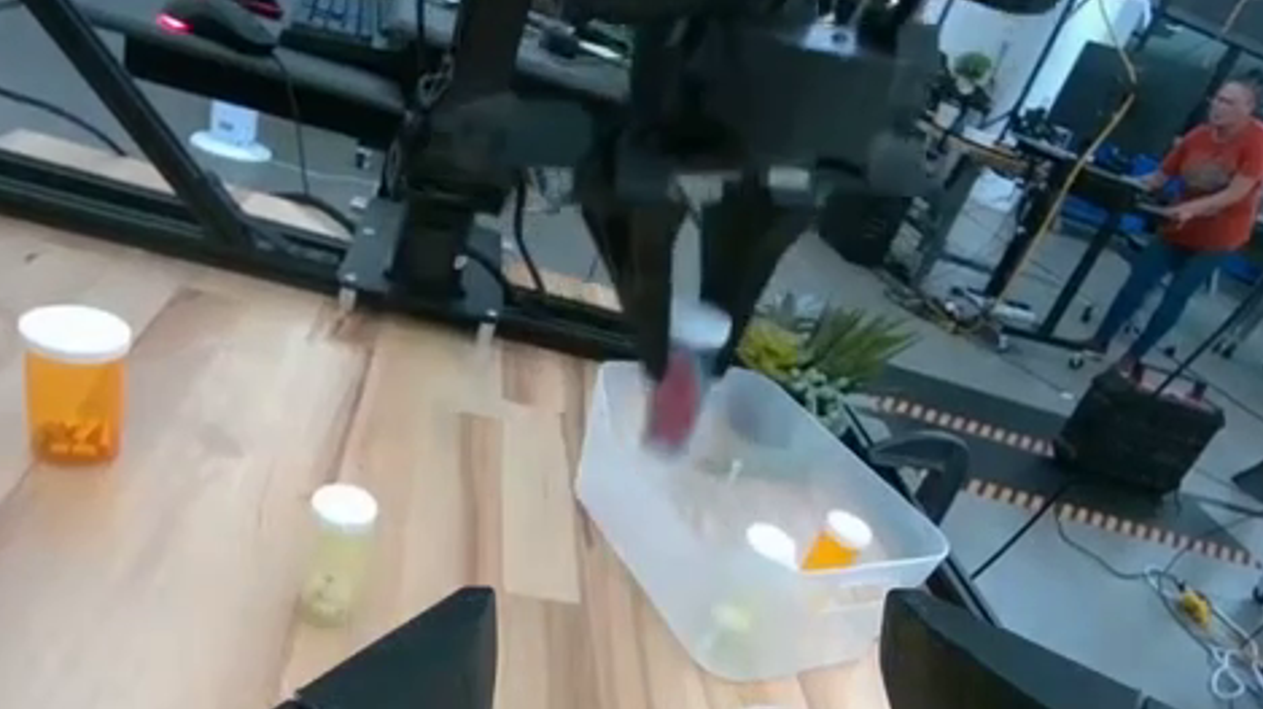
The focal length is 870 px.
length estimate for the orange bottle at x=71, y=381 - 7.4 centimetres
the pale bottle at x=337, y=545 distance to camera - 36.4 centimetres
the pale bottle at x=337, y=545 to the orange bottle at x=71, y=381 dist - 15.4 centimetres
